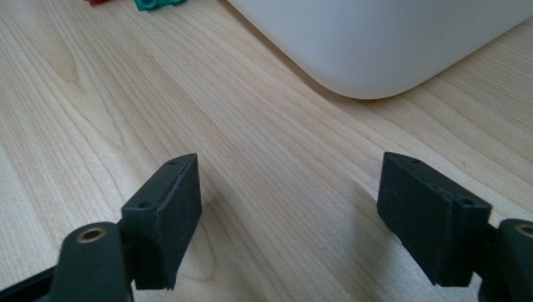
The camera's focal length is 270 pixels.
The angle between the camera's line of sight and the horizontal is 60 degrees.
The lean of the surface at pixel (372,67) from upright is 12 degrees.
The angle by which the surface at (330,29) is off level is 84 degrees.
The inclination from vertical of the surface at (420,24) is 15 degrees.
